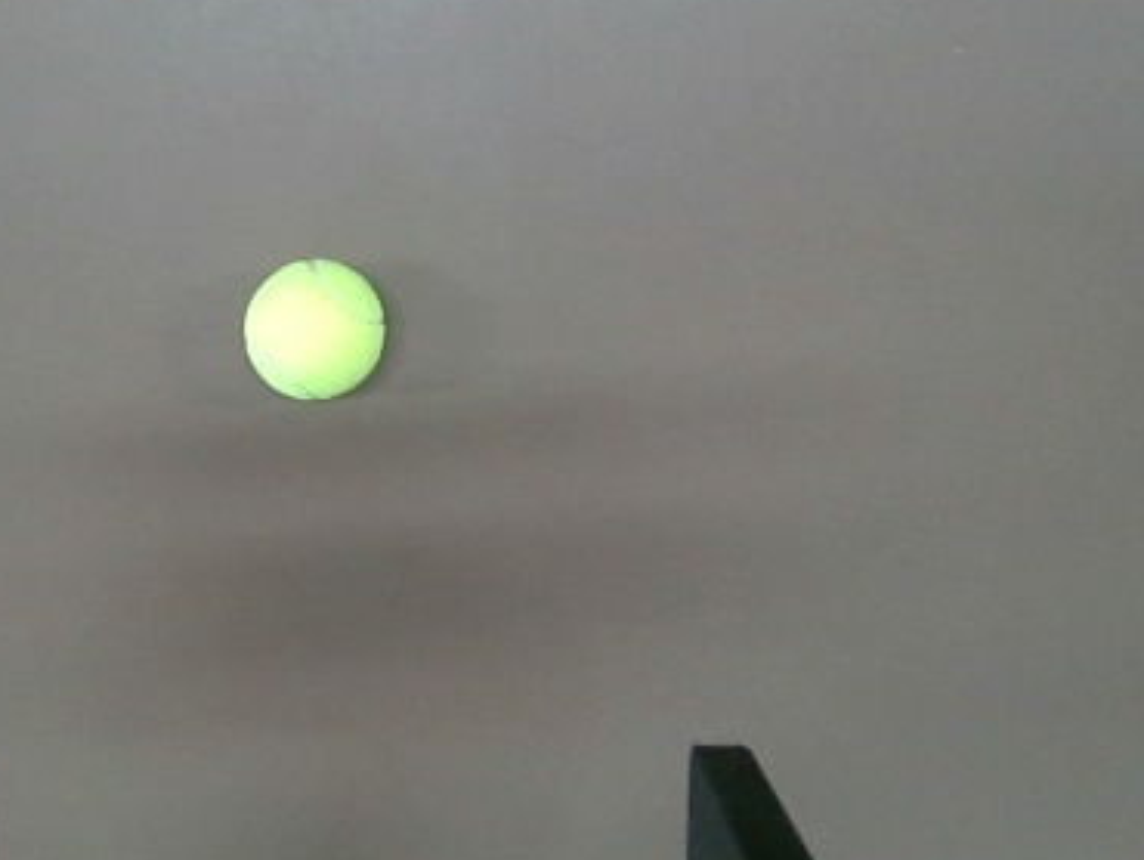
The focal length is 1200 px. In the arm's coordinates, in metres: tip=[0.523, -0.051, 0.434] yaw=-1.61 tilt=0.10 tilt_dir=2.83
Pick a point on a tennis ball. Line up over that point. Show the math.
Tennis ball: pixel (313, 329)
Going straight down, the gripper lands at: (418, 275)
Gap right in the picture ≈ -0.046 m
Gap up in the picture ≈ -0.017 m
Picture right, in the arm's axes = (cos(yaw), sin(yaw)) = (cos(-1.61), sin(-1.61)) = (-0.039, -0.999)
Picture up, in the arm's axes = (-sin(yaw), cos(yaw)) = (0.999, -0.039)
Move = gap right · picture right + gap up · picture up = -0.046 · (-0.039, -0.999) + (-0.017) · (0.999, -0.039) = (-0.015, 0.047) m
New position = tip + move = (0.523, -0.051) + (-0.015, 0.047) = (0.508, -0.004) m
Length of the move = √((-0.015)² + 0.047²) = 0.049 m
Lined up to begin with (within 0.02 m)? 0.049 ≥ 0.02, so no
